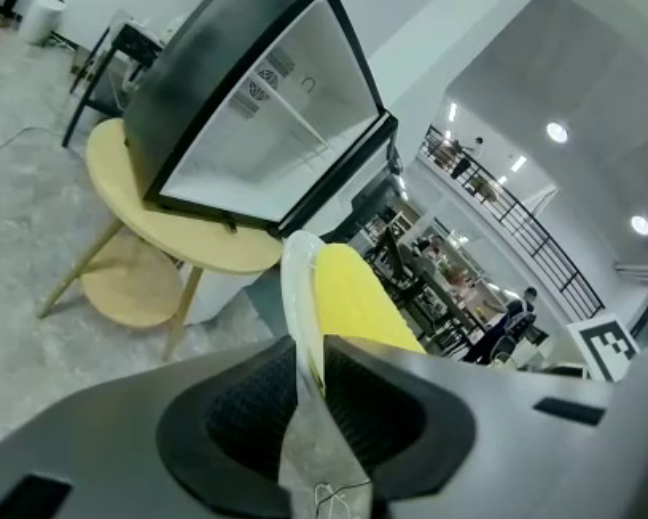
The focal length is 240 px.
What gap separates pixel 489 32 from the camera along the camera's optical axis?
25.78 inches

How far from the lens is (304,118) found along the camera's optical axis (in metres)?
0.646

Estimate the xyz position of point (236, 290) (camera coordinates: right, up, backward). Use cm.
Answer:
(-41.6, -15.6, -111.6)

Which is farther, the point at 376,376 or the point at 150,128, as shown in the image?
the point at 150,128

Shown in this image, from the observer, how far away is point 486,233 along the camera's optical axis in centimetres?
556.4

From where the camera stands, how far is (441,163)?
5.662 meters

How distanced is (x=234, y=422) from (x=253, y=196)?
650mm

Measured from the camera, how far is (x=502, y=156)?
192.39 inches

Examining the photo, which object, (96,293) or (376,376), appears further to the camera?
(96,293)

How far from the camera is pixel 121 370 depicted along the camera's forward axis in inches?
27.13

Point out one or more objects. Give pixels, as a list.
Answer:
- plate (296, 277)

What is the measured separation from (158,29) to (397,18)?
1.501 m

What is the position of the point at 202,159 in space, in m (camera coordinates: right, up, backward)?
(-0.315, 0.253, -0.543)

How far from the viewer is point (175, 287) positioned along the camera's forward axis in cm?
80.7

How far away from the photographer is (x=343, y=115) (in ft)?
1.970

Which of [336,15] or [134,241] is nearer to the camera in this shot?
[336,15]

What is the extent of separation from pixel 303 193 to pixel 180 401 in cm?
64.2

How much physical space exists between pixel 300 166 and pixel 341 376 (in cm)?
64.4
